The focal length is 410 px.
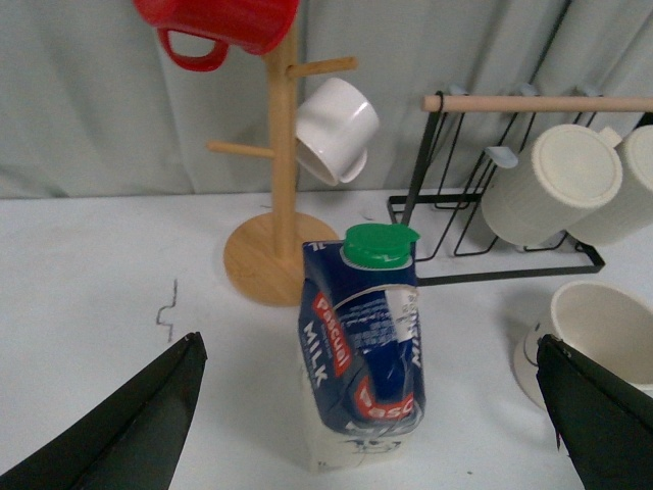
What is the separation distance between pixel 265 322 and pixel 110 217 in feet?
0.74

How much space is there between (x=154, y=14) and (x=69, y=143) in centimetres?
25.6

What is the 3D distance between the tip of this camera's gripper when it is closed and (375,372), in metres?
0.06

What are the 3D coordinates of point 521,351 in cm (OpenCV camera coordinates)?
(17.4, 8.9, 36.1)

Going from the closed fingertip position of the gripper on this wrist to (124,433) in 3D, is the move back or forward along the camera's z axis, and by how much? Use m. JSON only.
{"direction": "back", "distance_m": 0.036}

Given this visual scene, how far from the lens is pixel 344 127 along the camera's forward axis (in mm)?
336

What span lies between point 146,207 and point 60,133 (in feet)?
0.38

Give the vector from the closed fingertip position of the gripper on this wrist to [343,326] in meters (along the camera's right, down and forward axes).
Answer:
(-0.002, 0.008, 0.059)

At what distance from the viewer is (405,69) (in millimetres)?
376

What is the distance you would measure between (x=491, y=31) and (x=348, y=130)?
16.4 cm

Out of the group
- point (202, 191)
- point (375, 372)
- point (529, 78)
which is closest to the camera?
point (375, 372)

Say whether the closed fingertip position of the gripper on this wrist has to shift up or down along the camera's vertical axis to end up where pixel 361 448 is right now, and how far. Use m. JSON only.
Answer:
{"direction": "down", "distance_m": 0.101}

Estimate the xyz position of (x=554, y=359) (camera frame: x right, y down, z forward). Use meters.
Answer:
(0.052, 0.025, 0.093)

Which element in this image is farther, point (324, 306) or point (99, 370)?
point (99, 370)

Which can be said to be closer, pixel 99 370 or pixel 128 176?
pixel 99 370

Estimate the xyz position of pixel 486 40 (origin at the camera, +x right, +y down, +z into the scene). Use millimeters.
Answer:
(147, -194, 372)

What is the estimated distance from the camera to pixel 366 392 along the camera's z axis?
17.0cm

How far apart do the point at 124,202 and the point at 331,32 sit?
0.30 meters

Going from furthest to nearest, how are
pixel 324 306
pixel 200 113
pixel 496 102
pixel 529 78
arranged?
pixel 529 78 > pixel 200 113 > pixel 496 102 > pixel 324 306

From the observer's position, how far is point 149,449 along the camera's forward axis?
0.07 m

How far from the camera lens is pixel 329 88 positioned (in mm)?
342

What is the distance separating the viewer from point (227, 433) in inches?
12.40

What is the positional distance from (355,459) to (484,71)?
1.169 feet

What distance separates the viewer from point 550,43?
0.40m

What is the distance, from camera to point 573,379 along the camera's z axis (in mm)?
86

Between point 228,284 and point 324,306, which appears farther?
point 228,284

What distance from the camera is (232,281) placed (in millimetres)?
401
